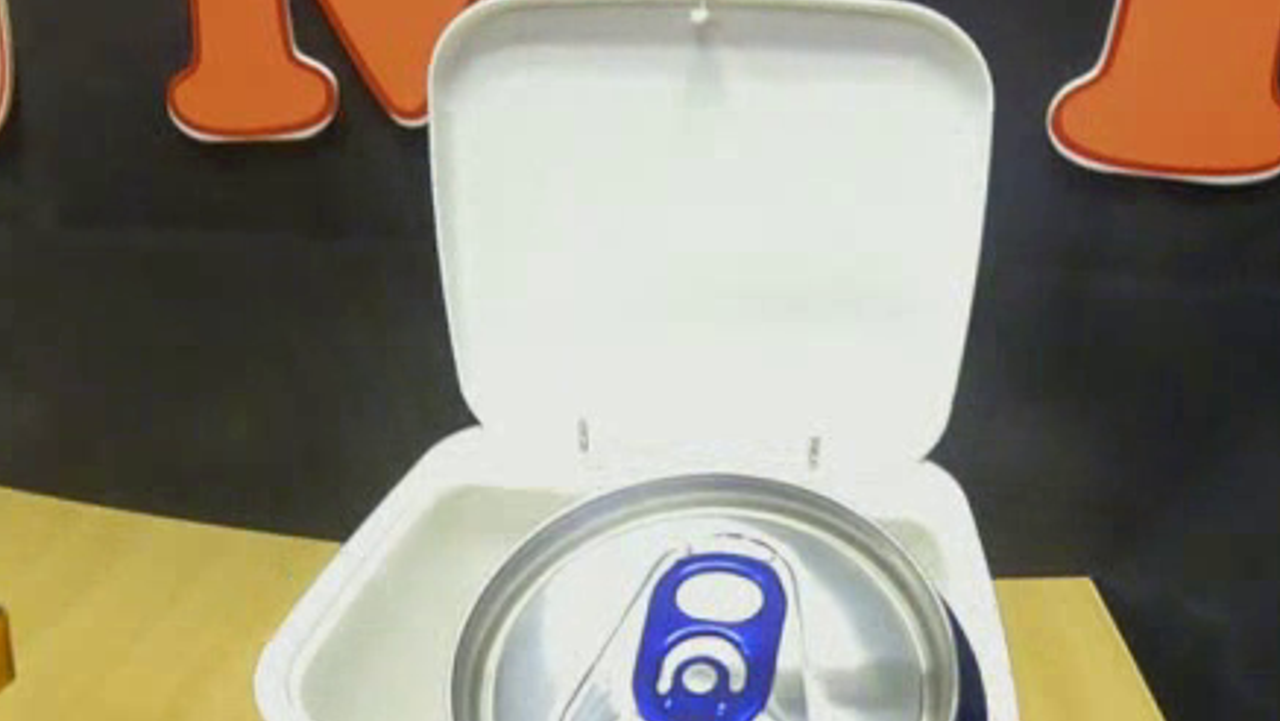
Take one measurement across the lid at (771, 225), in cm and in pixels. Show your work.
Actual size ≈ 18.3 cm
Edge pixels: (435, 205), (976, 238)
Size in pixels = √((976 − 435)² + (238 − 205)²) = 542 px
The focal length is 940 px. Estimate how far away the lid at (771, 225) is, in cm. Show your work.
Distance = focal length × actual size ÷ size in pixels = 940 × 18.3 ÷ 542 = 31.7 cm
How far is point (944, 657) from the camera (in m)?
0.10
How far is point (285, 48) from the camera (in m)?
0.44
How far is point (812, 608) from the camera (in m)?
0.11
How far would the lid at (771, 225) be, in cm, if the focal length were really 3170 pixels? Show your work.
Distance = focal length × actual size ÷ size in pixels = 3170 × 18.3 ÷ 542 = 107.0 cm
